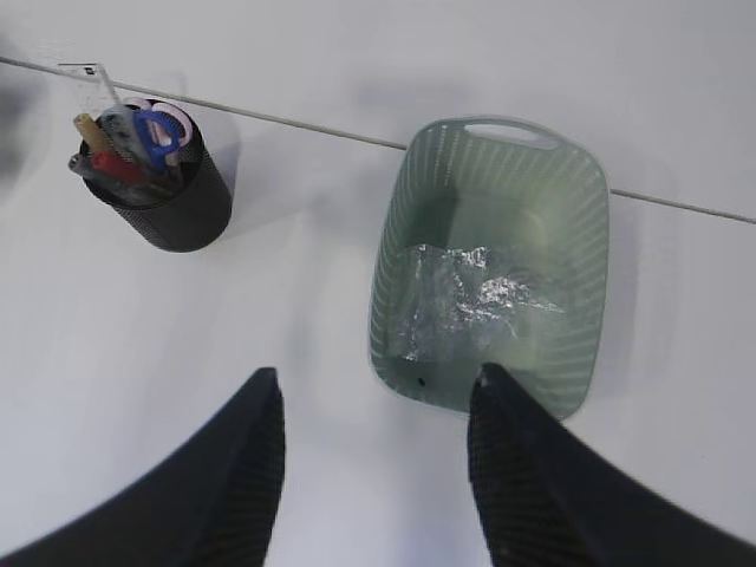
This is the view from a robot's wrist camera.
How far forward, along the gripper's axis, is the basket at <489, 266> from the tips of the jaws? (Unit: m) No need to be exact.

about 0.30 m

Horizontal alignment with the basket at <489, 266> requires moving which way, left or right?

right

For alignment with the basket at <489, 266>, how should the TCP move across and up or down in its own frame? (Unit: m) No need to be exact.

right by 0.09 m and down by 0.11 m

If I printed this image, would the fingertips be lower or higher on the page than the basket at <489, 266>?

lower

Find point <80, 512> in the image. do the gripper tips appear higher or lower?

higher

